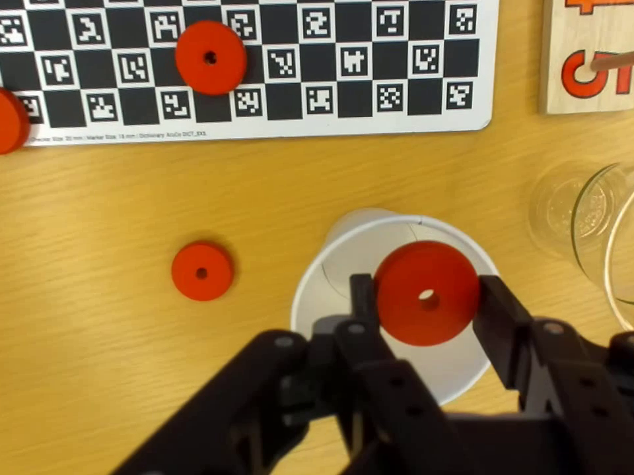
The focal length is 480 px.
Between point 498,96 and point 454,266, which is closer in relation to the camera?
point 454,266

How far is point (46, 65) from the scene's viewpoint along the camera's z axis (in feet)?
0.874

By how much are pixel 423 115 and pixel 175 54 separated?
139 mm

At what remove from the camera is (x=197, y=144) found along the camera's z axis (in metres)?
0.286

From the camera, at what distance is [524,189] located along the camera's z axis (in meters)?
0.295

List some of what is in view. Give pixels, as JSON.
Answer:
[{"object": "orange ring", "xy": [403, 297]}]

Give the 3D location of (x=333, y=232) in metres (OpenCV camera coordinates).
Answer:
(0.010, -0.003, 0.278)

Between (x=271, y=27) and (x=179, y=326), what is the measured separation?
18.8cm

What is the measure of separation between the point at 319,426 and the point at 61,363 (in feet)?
0.567

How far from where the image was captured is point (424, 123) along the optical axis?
278 millimetres

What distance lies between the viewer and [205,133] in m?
0.278

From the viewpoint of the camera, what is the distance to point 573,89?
270mm

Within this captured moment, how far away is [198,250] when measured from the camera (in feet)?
0.952

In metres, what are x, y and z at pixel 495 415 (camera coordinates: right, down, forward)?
(0.036, 0.036, 0.096)

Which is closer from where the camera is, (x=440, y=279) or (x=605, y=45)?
(x=440, y=279)

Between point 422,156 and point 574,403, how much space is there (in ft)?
0.711

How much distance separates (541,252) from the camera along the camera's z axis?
0.999 feet

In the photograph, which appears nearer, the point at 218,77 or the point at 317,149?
the point at 218,77
